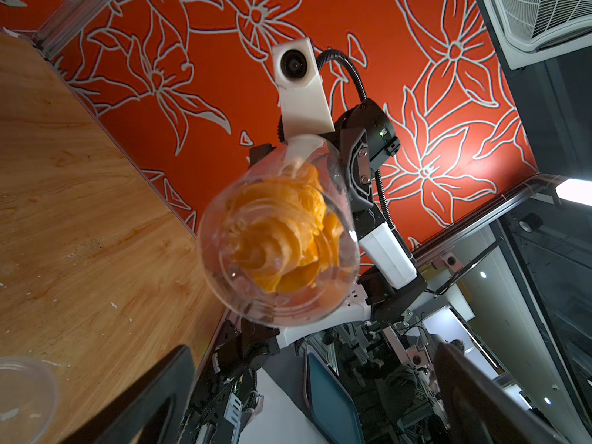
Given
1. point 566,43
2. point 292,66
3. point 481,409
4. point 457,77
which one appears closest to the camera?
point 481,409

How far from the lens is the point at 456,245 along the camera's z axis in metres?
0.75

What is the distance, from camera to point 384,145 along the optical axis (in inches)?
12.47

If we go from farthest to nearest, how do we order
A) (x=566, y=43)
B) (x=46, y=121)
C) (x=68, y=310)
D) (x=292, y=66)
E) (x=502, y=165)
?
1. (x=566, y=43)
2. (x=502, y=165)
3. (x=46, y=121)
4. (x=68, y=310)
5. (x=292, y=66)

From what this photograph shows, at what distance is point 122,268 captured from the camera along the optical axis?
468 millimetres

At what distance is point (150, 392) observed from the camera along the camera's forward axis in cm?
7.5

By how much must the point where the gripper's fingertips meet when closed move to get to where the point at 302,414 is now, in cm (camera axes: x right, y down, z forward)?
(1.3, 42.9, 57.6)

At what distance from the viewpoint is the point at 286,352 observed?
78.6 centimetres

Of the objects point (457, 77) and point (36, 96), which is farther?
point (457, 77)

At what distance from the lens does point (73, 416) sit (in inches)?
12.22

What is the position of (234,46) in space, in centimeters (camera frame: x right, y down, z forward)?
(-15.6, -42.3, 63.8)

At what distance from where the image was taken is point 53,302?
355mm

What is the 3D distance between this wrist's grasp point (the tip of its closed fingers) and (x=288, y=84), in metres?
0.21

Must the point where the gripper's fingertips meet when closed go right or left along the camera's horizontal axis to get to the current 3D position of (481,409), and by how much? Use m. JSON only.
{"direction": "right", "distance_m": 0.046}

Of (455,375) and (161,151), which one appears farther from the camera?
(161,151)

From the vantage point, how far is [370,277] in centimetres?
49.9

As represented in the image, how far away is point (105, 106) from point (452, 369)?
901 mm

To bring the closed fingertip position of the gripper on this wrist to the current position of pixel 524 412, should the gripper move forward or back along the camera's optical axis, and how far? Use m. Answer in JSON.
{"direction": "back", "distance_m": 0.036}

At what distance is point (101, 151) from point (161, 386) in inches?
26.01

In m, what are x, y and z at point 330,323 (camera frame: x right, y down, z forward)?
(0.076, 0.203, 0.532)

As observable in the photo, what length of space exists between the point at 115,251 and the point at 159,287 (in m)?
0.10

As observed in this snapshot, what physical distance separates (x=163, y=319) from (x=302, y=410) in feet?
1.48

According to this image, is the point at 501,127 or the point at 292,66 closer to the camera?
the point at 292,66

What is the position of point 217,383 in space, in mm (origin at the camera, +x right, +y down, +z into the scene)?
(-146, 284, 486)

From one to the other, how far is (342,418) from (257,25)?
1.11 m

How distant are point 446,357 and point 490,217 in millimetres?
832

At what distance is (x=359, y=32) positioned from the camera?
614 mm
